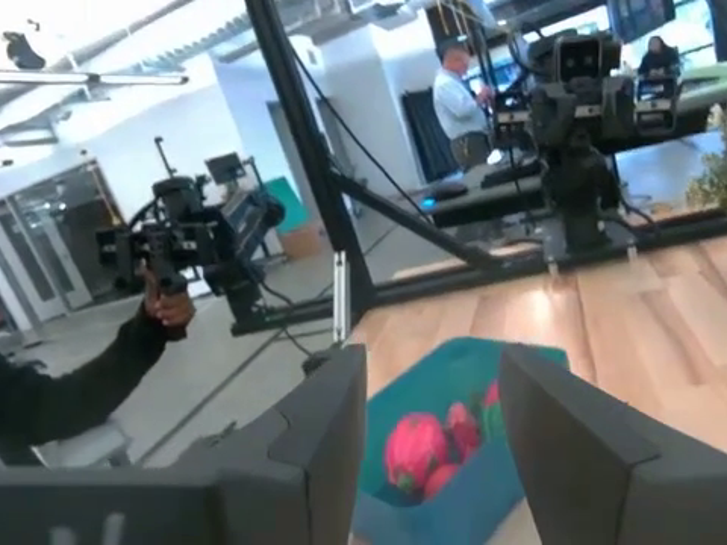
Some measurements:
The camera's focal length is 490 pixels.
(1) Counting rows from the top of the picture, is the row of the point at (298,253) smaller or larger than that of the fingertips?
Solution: The row number is smaller for the point at (298,253).
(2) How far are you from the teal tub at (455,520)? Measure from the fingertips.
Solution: The gap is 22.5 cm.
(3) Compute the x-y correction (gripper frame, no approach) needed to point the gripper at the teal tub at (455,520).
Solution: It's 2.5 cm to the right and 18.4 cm down.
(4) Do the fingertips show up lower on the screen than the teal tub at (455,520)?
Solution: No.
